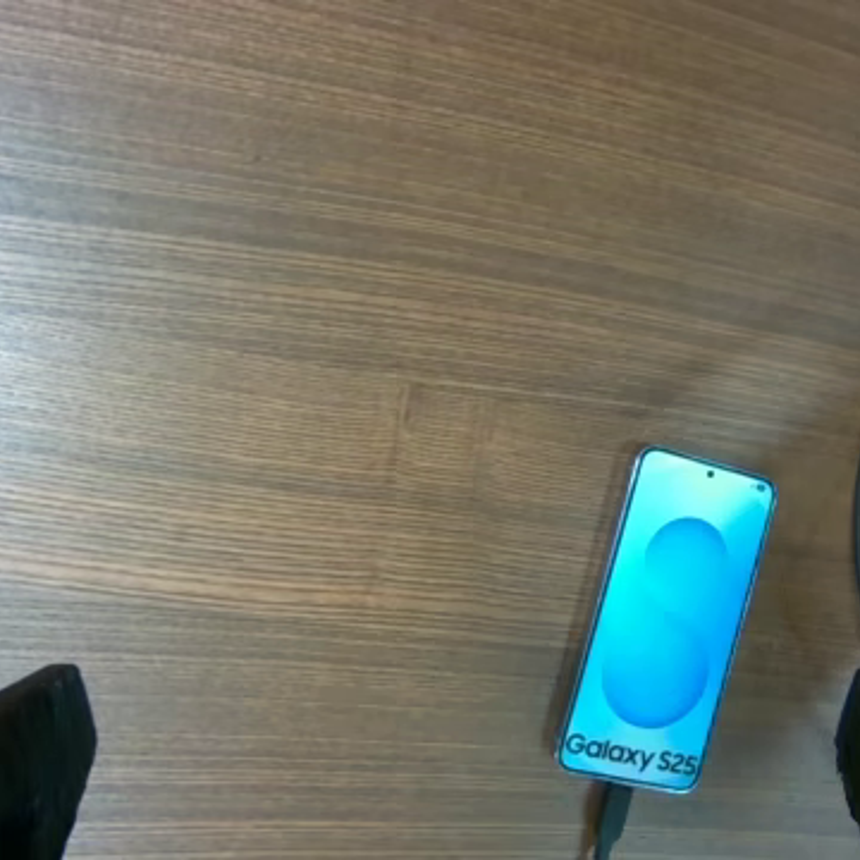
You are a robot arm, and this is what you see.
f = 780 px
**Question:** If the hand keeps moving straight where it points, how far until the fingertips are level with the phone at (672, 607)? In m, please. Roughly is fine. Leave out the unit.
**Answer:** 0.20

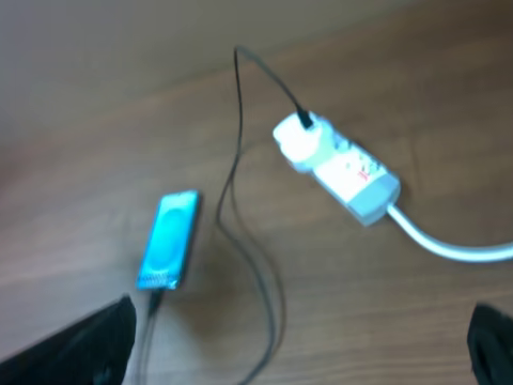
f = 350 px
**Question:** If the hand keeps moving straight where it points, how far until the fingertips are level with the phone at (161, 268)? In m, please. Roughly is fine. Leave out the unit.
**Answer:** 0.30

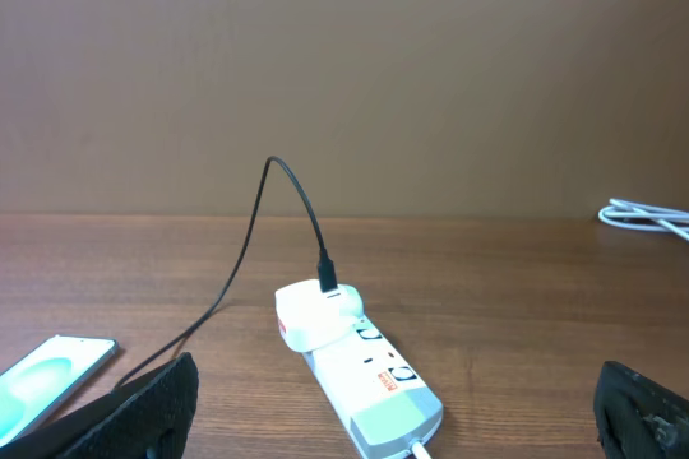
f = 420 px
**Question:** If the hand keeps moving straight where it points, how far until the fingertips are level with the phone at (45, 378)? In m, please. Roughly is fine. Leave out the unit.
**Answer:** 0.18

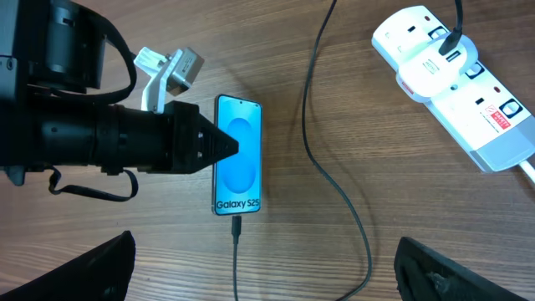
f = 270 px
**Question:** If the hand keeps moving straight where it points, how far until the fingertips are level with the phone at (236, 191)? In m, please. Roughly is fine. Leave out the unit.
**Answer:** 0.21

